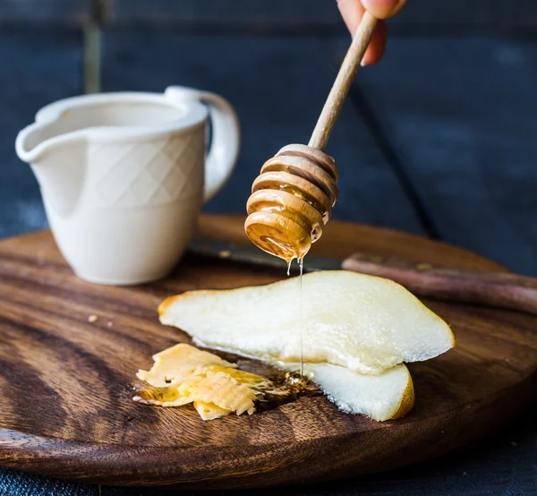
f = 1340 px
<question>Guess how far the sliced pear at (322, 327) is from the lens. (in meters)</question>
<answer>0.480 m.</answer>
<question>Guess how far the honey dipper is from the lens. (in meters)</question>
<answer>0.439 m.</answer>
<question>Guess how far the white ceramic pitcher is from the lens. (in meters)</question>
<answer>0.533 m.</answer>
